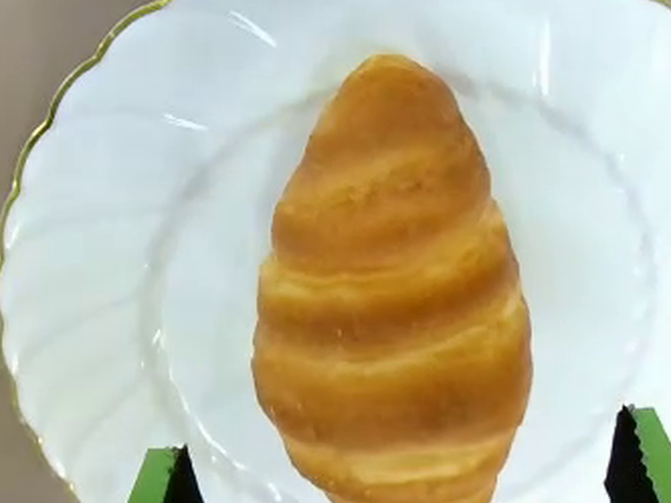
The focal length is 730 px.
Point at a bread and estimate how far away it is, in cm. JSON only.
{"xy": [391, 306], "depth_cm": 15.8}
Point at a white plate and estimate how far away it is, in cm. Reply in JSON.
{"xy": [98, 172], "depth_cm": 17.1}
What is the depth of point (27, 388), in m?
0.194
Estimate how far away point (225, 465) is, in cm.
21.5
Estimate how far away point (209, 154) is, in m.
0.173
